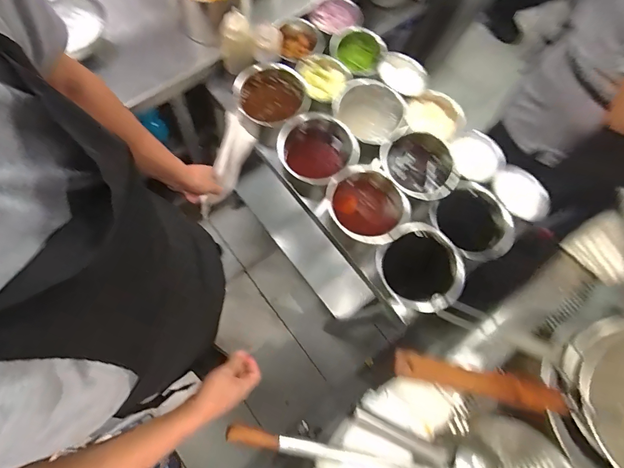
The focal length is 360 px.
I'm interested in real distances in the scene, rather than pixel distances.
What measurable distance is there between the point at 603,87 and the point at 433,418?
2.285ft

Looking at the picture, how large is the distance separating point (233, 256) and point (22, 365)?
132.9cm

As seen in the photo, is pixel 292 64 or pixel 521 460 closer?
pixel 521 460

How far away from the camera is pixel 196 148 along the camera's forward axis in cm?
110.9

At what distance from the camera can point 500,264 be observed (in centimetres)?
134.1

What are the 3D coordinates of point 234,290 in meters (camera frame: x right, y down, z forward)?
(-0.343, 0.246, 1.514)

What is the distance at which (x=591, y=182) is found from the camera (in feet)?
3.281

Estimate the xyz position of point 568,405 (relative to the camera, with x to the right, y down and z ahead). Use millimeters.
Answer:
(405, 275, 620)

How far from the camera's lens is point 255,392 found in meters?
1.324

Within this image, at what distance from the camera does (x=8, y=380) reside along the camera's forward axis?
201 mm

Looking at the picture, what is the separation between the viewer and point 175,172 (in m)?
0.621

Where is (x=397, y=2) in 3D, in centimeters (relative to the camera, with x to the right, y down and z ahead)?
(30.9, -86.4, 137.4)

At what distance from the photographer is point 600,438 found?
2.028 ft

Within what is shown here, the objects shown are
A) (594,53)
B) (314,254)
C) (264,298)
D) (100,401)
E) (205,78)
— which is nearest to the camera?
(100,401)

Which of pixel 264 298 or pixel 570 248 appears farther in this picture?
pixel 264 298

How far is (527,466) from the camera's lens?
2.288 ft

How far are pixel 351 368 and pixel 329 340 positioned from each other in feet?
0.440

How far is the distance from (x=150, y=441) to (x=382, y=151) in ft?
2.165

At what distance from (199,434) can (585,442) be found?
106.0 cm

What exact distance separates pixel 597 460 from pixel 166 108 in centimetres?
111.8

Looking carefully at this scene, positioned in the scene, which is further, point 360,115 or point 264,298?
point 264,298

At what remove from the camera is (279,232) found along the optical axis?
4.461 ft

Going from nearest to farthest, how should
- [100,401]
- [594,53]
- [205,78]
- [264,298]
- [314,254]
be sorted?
[100,401] → [594,53] → [205,78] → [314,254] → [264,298]
